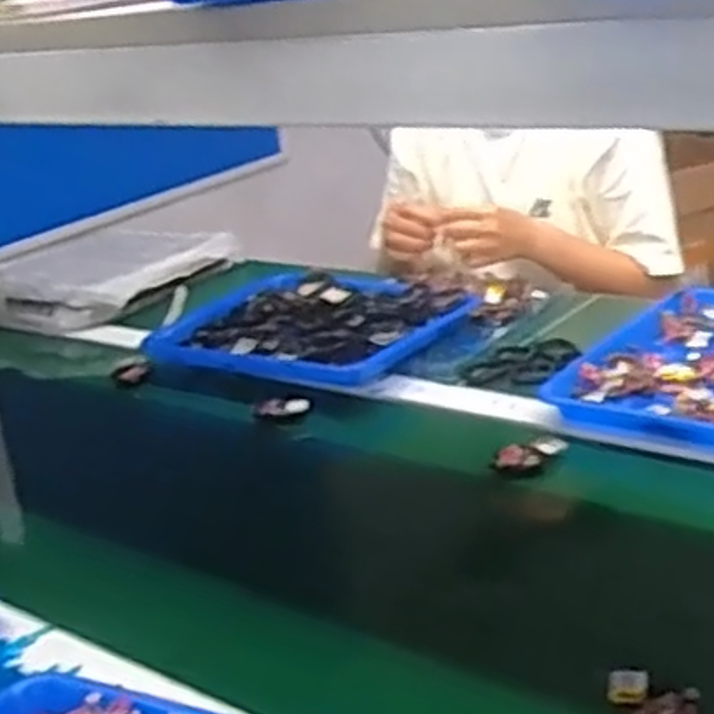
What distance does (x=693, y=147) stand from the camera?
8.062ft

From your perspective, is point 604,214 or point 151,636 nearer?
point 604,214

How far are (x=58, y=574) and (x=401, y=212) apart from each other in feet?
2.426

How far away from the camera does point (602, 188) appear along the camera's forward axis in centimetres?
130.0

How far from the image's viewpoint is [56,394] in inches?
63.05

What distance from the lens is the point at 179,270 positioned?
1477mm

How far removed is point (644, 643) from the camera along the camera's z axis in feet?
5.593

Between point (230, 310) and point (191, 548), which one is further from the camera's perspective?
point (191, 548)

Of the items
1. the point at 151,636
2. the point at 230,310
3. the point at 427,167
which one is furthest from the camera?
the point at 151,636

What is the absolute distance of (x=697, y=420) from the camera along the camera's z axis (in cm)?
87.9

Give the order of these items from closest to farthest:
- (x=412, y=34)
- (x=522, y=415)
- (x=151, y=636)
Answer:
(x=412, y=34) < (x=522, y=415) < (x=151, y=636)

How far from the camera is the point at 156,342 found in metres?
1.242

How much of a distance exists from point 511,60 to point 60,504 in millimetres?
1371

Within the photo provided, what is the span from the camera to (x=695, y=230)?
8.182ft

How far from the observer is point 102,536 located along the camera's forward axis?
5.618ft

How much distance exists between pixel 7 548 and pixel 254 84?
4.012 feet

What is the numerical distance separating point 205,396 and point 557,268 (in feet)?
1.413

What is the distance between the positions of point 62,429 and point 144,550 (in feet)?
0.793

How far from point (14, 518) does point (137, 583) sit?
0.254 metres

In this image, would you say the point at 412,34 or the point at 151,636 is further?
the point at 151,636

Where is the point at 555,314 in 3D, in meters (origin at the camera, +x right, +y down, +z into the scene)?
(0.221, -0.048, 1.182)

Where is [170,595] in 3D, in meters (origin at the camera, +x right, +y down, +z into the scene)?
(-0.287, 0.370, 1.810)

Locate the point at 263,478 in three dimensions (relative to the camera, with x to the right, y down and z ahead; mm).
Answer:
(-150, 196, 1863)
